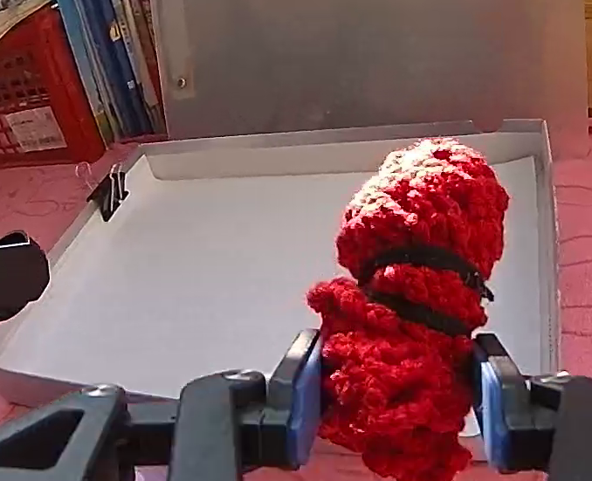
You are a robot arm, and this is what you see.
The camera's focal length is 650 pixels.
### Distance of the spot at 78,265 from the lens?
The distance between the lens and the spot at 78,265 is 41.5 cm.

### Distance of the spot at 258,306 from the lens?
The distance between the lens and the spot at 258,306 is 36.3 cm.

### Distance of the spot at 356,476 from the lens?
The distance between the lens and the spot at 356,476 is 26.5 cm.

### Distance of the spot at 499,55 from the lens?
The distance between the lens and the spot at 499,55 is 40.2 cm.

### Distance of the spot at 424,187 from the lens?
The distance between the lens and the spot at 424,187 is 13.7 cm.

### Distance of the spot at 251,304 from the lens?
The distance between the lens and the spot at 251,304 is 36.6 cm.

